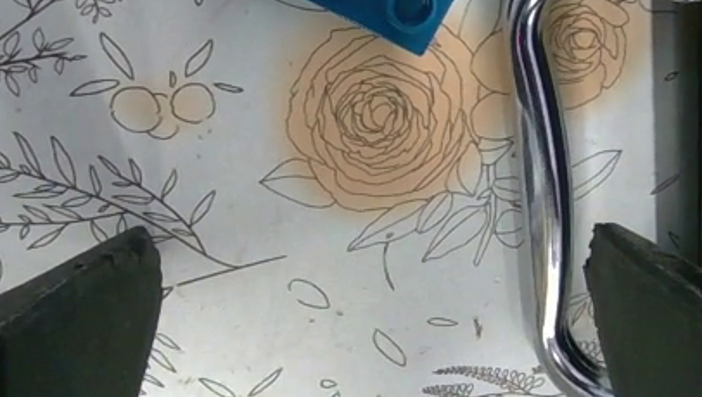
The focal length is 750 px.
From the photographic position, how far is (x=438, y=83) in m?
0.151

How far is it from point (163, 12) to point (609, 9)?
8.9 centimetres

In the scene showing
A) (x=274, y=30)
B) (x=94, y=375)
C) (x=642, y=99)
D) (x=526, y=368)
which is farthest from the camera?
(x=526, y=368)

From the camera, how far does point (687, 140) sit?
0.167 metres

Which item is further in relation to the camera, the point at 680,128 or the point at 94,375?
the point at 680,128

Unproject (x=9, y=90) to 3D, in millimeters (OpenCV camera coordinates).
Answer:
(-62, -20, 137)

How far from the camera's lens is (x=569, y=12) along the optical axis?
0.150 metres

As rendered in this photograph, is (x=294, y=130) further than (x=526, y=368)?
No

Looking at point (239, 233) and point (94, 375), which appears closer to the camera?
point (94, 375)

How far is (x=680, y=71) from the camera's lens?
0.519ft

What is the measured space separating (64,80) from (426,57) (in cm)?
6.9

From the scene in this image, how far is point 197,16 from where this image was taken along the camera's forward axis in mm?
137

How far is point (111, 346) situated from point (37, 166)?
41 mm

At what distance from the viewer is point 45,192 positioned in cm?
14.6

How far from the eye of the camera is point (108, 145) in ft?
0.473

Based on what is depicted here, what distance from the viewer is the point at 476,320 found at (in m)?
0.178

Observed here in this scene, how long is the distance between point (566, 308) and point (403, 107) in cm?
6.5

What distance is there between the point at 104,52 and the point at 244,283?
56 mm

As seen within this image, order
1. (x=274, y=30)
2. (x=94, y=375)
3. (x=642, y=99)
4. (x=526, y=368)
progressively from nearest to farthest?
(x=94, y=375), (x=274, y=30), (x=642, y=99), (x=526, y=368)

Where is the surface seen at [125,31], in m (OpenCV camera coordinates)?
(-0.041, -0.031, 0.136)

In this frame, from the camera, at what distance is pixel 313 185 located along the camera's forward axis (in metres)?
0.155

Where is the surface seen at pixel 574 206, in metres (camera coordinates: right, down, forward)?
(0.051, 0.002, 0.169)
